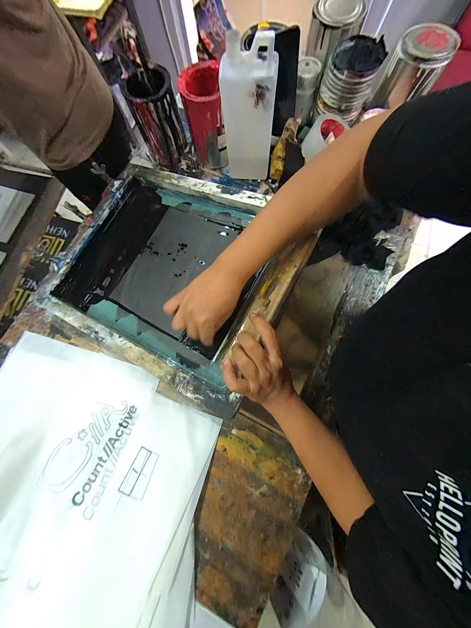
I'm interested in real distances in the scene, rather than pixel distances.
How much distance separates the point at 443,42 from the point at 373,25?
6.102ft

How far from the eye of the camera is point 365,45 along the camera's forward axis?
0.40m

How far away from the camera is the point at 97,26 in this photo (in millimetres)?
1008

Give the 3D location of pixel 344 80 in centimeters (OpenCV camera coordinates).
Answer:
(22.3, -47.6, 40.3)

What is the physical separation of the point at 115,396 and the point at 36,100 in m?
0.65

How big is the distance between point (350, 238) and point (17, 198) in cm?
149.1

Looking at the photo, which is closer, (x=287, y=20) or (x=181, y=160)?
(x=181, y=160)

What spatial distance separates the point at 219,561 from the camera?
0.35 meters

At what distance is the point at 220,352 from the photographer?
34.2cm

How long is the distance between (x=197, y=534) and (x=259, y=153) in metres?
0.77

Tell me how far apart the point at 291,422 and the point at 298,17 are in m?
2.66

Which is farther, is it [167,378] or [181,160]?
[181,160]

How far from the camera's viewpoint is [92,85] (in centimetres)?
46.7

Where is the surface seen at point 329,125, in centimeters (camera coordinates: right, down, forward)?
(20.9, -42.3, 44.2)

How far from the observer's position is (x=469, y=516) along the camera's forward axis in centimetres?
14.4

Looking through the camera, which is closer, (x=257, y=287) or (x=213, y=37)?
(x=257, y=287)

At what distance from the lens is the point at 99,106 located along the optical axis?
0.49 metres

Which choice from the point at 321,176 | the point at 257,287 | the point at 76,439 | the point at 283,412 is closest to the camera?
the point at 321,176

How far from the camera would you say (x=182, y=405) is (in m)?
0.42

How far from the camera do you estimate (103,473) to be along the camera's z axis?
1.233 feet

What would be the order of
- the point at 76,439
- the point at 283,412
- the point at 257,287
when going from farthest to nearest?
the point at 76,439
the point at 257,287
the point at 283,412

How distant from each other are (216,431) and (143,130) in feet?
2.30

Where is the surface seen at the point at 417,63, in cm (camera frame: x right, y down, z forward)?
(36.5, -50.2, 39.6)
